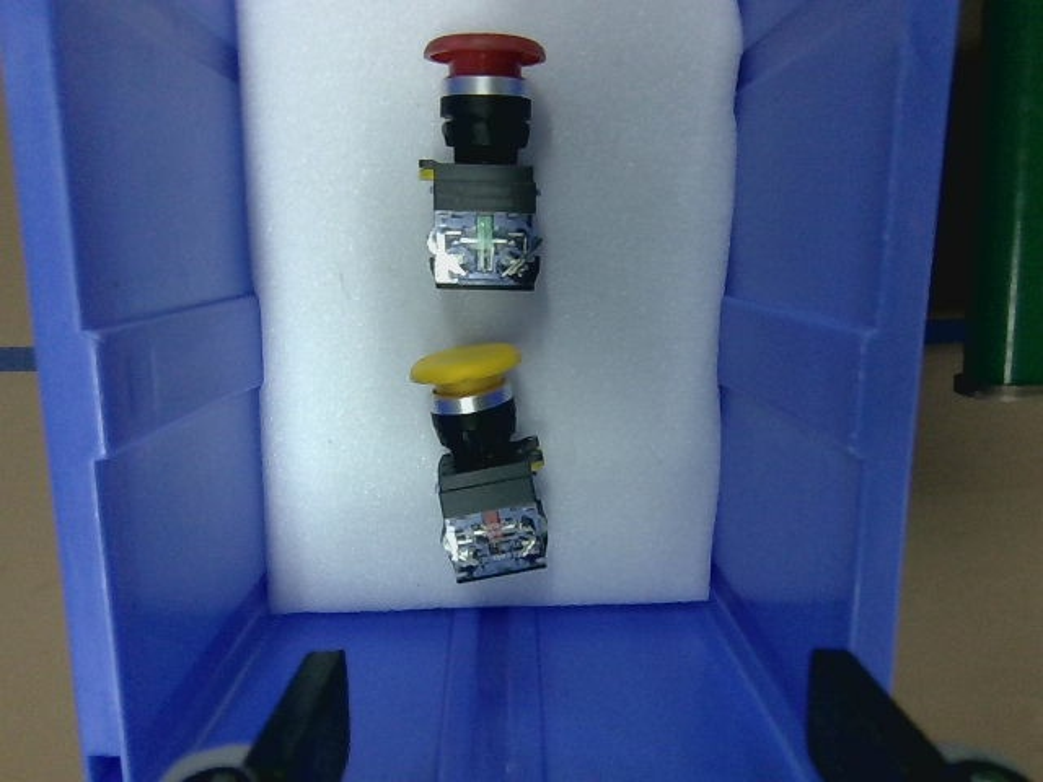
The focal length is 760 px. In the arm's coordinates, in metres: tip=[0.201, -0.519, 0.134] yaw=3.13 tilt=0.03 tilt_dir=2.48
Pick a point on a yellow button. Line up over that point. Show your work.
Yellow button: pixel (468, 370)
Where the gripper would land: (553, 499)
Gap right in the image ≈ -0.029 m
Gap up in the image ≈ 0.054 m
Image right, in the arm's axes = (cos(yaw), sin(yaw)) = (cos(3.13), sin(3.13)) = (-1.000, 0.012)
Image up, in the arm's axes = (-sin(yaw), cos(yaw)) = (-0.012, -1.000)
Move = gap right · image right + gap up · image up = -0.029 · (-1.000, 0.012) + 0.054 · (-0.012, -1.000) = (0.028, -0.054) m
Target = tip + move = (0.201, -0.519) + (0.028, -0.054) = (0.229, -0.573) m
Distance to move = √(0.028² + (-0.054)²) = 0.061 m
Lined up already (within 0.02 m)? 0.061 ≥ 0.02, so no
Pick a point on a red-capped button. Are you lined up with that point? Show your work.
Red-capped button: pixel (468, 52)
Where the gripper would land: (553, 499)
Gap right in the image ≈ -0.026 m
Gap up in the image ≈ 0.152 m
Image right, in the arm's axes = (cos(yaw), sin(yaw)) = (cos(3.13), sin(3.13)) = (-1.000, 0.012)
Image up, in the arm's axes = (-sin(yaw), cos(yaw)) = (-0.012, -1.000)
Move = gap right · image right + gap up · image up = -0.026 · (-1.000, 0.012) + 0.152 · (-0.012, -1.000) = (0.024, -0.152) m
Target = tip + move = (0.201, -0.519) + (0.024, -0.152) = (0.225, -0.671) m
Distance to move = √(0.024² + (-0.152)²) = 0.154 m
Lined up (within 0.02 m)? 0.154 ≥ 0.02, so no
